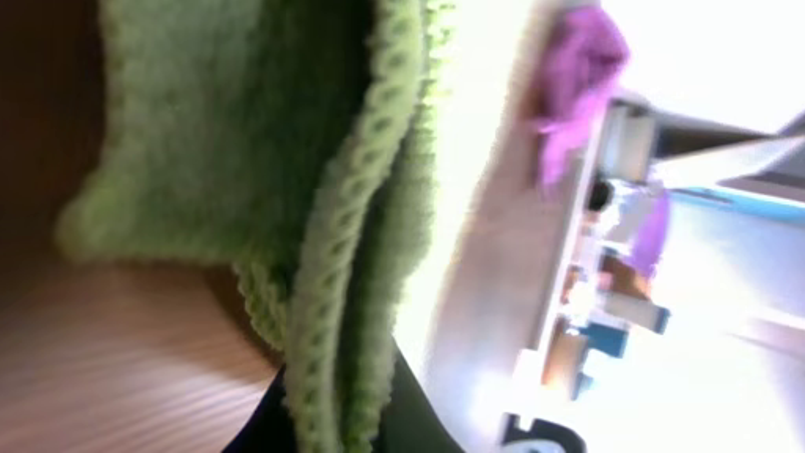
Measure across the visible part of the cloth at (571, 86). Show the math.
Real size ≈ 15.0 cm
Opposite edges: (539, 161), (604, 14)
Size in the image = sqrt((604 - 539)^2 + (161 - 14)^2) = 161 px
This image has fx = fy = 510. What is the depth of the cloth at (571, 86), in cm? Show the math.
Distance from the camera = focal length * real size / size in the image = 510 * 15.0 / 161 = 47.5 cm
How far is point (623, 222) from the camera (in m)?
1.268
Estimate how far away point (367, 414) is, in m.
0.062
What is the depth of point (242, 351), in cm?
15.4
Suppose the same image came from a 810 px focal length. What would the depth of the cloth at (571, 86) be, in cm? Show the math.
Distance from the camera = focal length * real size / size in the image = 810 * 15.0 / 161 = 75.5 cm
